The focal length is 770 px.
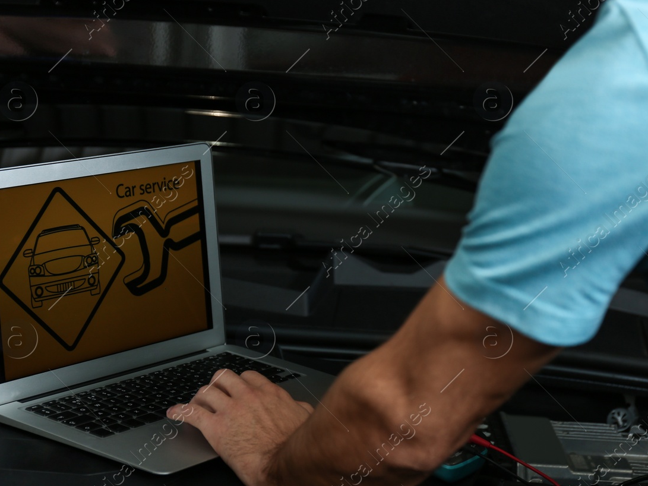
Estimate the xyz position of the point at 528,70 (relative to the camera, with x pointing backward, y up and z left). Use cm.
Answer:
(-121, 28, -33)

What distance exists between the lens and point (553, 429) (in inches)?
44.5

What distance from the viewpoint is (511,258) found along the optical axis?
0.50 metres

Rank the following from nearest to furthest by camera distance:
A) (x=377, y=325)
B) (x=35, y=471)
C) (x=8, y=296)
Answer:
(x=35, y=471) < (x=8, y=296) < (x=377, y=325)

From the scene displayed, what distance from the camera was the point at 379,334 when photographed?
1321 millimetres

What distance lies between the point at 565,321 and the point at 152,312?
2.65 feet

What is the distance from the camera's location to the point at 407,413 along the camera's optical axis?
0.62 metres

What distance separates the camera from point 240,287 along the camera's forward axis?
149 centimetres

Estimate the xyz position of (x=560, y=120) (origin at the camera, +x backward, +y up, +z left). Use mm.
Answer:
(-475, 78, -150)

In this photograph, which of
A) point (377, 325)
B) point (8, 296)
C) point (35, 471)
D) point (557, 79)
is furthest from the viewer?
point (377, 325)

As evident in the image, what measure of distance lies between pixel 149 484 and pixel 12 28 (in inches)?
29.9

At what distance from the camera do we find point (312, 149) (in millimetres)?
1530

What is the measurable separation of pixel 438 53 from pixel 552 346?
805 mm

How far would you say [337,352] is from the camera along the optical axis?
1.32m

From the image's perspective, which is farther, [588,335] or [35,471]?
[35,471]

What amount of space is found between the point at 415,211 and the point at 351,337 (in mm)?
374

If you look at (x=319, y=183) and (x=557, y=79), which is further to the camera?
(x=319, y=183)

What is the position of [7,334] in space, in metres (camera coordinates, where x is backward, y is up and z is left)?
(-1.05, -0.12, 0.42)

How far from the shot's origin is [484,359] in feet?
1.83

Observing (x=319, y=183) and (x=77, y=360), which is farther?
(x=319, y=183)

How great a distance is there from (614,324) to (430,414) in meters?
0.93

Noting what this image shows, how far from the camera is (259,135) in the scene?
4.98 ft

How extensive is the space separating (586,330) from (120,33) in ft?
3.14
